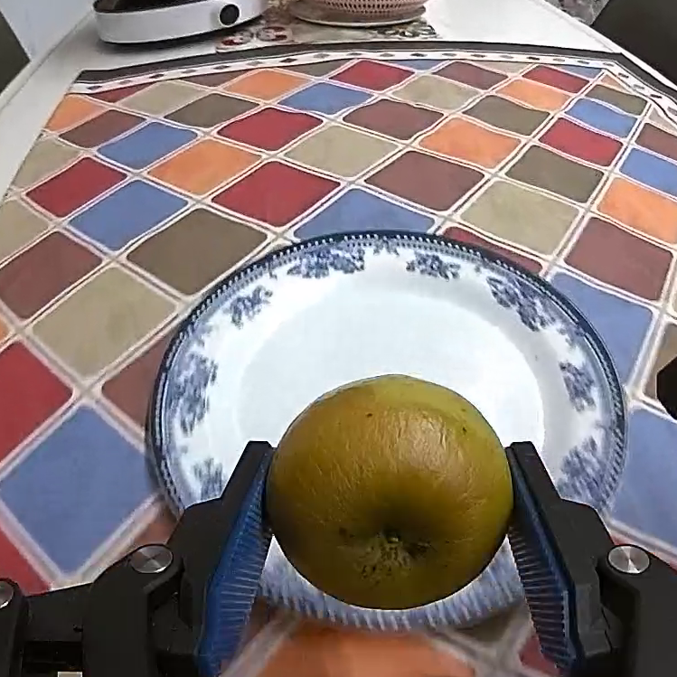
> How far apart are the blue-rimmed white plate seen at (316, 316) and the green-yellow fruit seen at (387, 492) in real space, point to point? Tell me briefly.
It comes to 20.7 cm.
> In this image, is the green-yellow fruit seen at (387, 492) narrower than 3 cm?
nope
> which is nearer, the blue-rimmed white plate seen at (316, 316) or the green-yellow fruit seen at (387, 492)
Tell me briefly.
The green-yellow fruit, I think.
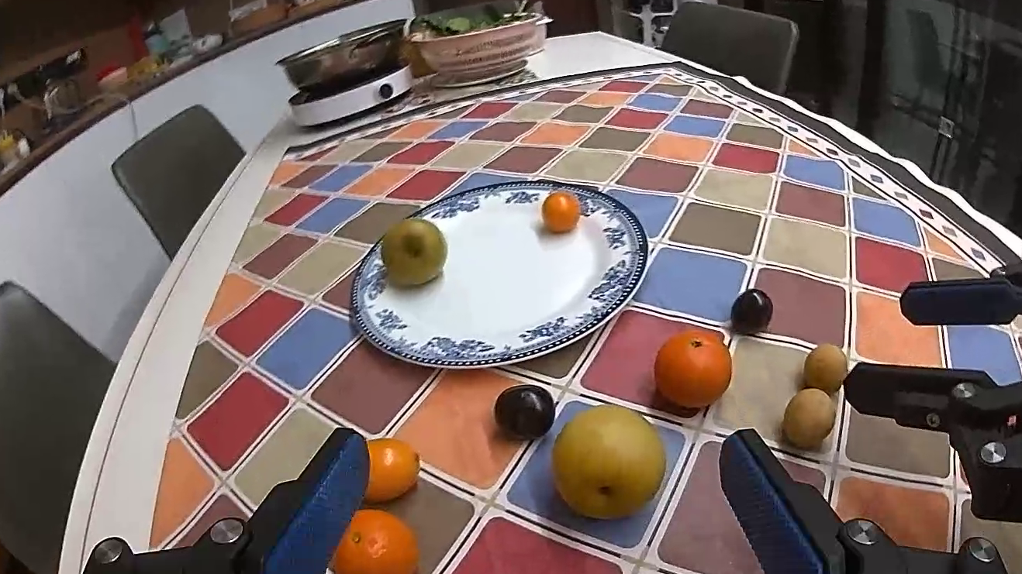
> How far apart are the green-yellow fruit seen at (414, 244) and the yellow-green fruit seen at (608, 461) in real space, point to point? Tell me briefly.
It comes to 21.4 cm.
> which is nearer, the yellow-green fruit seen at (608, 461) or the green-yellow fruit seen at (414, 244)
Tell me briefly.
The yellow-green fruit, I think.
